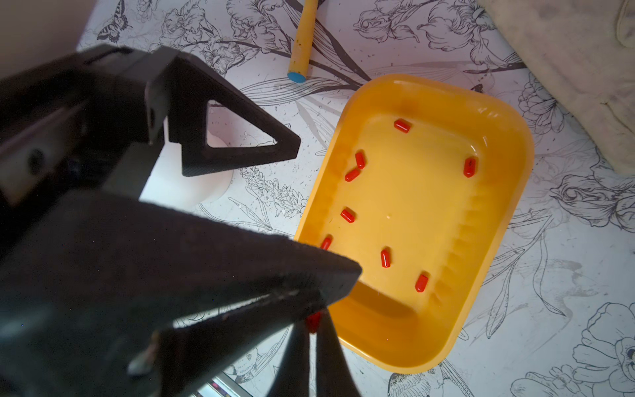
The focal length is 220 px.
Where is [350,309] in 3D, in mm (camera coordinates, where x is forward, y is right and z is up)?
(267, 47, -128)

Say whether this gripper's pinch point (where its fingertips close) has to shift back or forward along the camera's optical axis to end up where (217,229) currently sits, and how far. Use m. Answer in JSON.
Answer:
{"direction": "back", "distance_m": 0.048}

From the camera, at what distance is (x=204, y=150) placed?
14.2cm

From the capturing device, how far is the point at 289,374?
6.3 centimetres

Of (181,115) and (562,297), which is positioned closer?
(181,115)

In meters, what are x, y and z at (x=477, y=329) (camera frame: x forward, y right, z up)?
(0.242, 0.180, -0.136)

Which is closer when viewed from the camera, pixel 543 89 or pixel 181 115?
pixel 181 115

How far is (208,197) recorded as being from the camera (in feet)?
0.992

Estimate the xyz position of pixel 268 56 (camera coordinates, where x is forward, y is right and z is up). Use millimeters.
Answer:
(326, -62, 187)

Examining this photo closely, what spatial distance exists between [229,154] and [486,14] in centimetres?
31.8

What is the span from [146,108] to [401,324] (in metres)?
0.284

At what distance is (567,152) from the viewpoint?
22.7 centimetres

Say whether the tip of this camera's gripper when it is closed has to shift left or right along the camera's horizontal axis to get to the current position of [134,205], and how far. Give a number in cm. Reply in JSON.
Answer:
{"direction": "left", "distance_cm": 3.2}

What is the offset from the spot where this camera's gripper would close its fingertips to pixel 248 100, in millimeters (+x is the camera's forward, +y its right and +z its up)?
(34, -37, 101)

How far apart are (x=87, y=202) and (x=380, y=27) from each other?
0.341 meters

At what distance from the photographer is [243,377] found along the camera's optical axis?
0.318 metres

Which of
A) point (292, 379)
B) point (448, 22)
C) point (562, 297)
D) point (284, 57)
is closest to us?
point (292, 379)

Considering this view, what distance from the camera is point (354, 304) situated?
271mm

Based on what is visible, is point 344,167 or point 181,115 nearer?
point 181,115

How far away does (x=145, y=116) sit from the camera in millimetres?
77

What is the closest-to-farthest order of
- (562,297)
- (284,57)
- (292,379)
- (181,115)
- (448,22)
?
1. (292,379)
2. (181,115)
3. (562,297)
4. (448,22)
5. (284,57)

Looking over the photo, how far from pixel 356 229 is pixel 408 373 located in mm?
138

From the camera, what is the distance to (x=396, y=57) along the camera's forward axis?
0.277 m

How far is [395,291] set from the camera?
26.3 centimetres

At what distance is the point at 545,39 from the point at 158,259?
0.366m

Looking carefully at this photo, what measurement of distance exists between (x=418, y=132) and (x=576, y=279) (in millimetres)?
205

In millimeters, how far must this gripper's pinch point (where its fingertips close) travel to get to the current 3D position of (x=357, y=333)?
169
